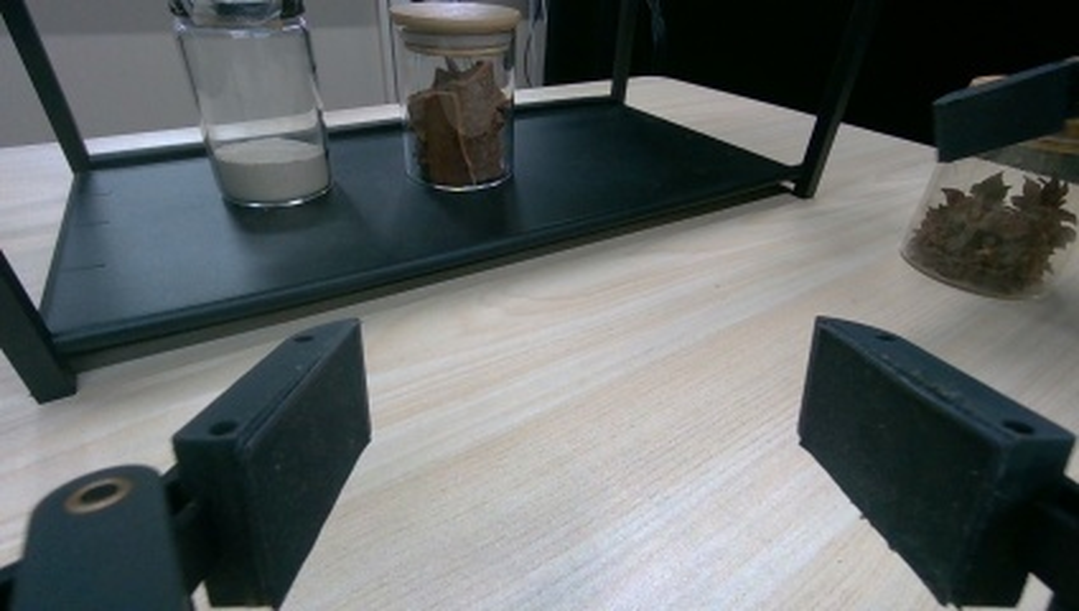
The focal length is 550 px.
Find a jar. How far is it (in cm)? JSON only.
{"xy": [454, 36], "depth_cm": 26.4}
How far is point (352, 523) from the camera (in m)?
0.145
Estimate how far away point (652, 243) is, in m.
0.289
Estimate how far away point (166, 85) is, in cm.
132.6
